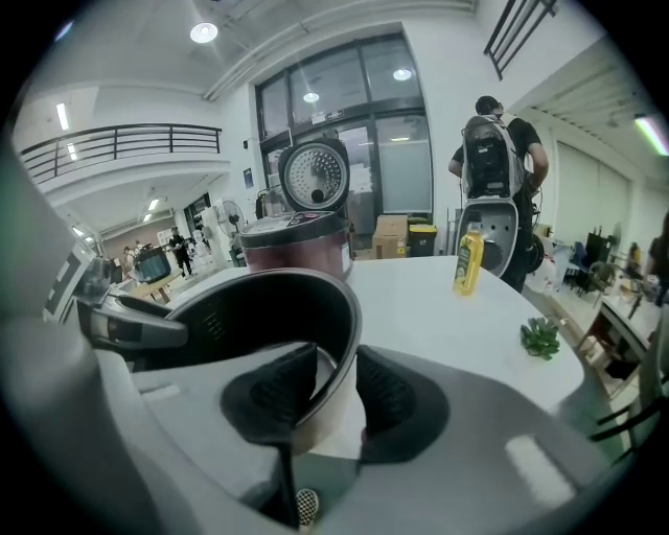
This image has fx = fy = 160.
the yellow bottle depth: 29.6 centimeters
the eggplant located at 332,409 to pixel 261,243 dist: Not in the image
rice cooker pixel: 298,242
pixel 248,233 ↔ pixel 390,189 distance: 285.6 centimeters
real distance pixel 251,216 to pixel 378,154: 317.2 centimeters
